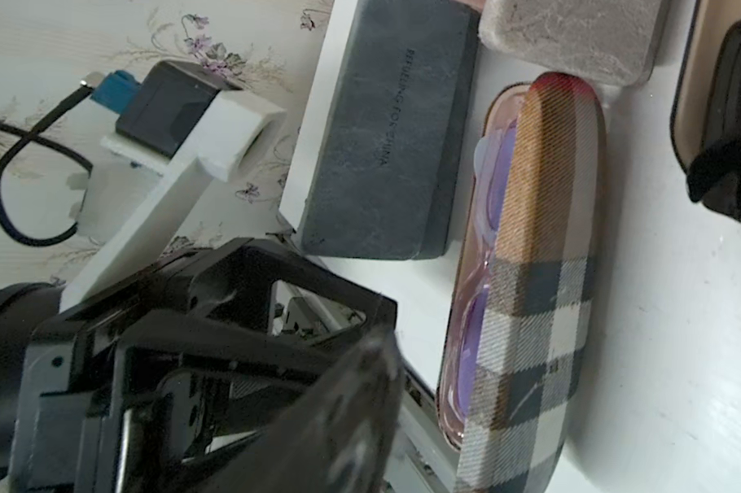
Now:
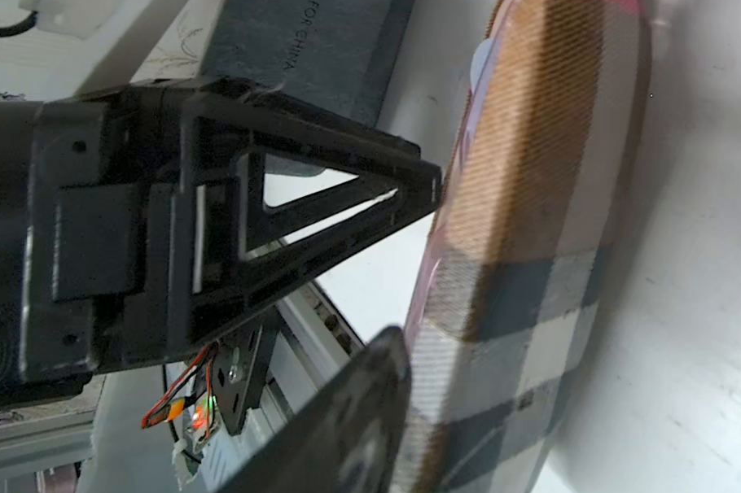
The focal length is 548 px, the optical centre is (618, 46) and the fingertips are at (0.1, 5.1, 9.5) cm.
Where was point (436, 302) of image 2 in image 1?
[494, 297]
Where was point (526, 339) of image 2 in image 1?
[550, 319]
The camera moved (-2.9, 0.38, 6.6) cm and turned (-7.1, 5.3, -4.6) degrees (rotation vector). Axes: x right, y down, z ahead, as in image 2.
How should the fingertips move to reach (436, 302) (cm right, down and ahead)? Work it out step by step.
In image 1: (494, 297)
Lens distortion: small, but non-square pixels can throw off triangulation
Depth ≈ 13.4 cm
Right of the camera ≈ -4.4 cm
Down from the camera ≈ 5.9 cm
Offset = (right, down, depth) − fingertips = (-4.4, 5.9, 13.4) − (0.1, 5.1, 9.5) = (-4.5, 0.8, 3.9) cm
If I closed now, would that point be between the fingertips? no
